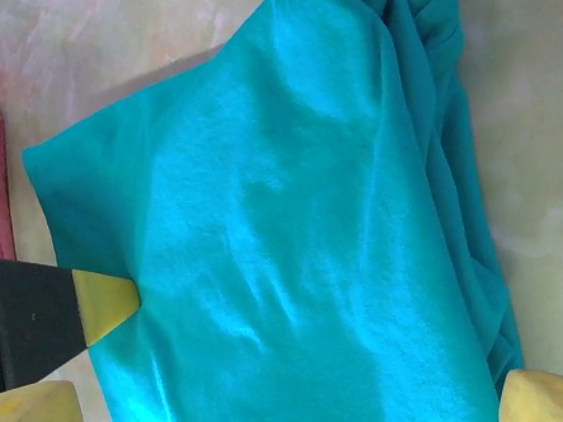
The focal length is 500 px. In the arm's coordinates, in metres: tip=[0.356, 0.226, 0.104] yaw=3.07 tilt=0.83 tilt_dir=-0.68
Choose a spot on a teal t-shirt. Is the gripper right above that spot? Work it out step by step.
Teal t-shirt: pixel (290, 284)
Where the gripper would land: (437, 333)
Offset right in the image ≈ -0.057 m
Offset up in the image ≈ 0.009 m
Image right, in the arm's axes = (cos(yaw), sin(yaw)) = (cos(3.07), sin(3.07)) = (-0.997, 0.072)
Image up, in the arm's axes = (-sin(yaw), cos(yaw)) = (-0.072, -0.997)
Move = offset right * image right + offset up * image up = -0.057 * (-0.997, 0.072) + 0.009 * (-0.072, -0.997) = (0.056, -0.013) m
Goal = tip + move = (0.356, 0.226) + (0.056, -0.013) = (0.412, 0.213) m
Length of the move = sqrt(0.056^2 + (-0.013)^2) = 0.057 m
Lined up (within 0.02 m)? 0.057 >= 0.02, so no
